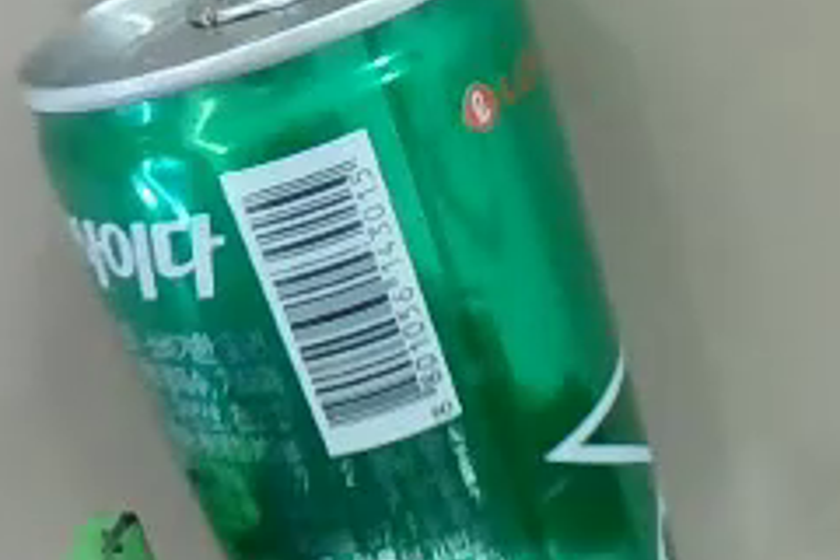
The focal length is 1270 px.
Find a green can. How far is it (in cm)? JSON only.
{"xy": [302, 141], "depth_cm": 11.1}
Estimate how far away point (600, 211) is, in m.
0.17
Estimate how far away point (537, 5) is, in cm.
15.9
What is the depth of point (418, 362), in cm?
11.8
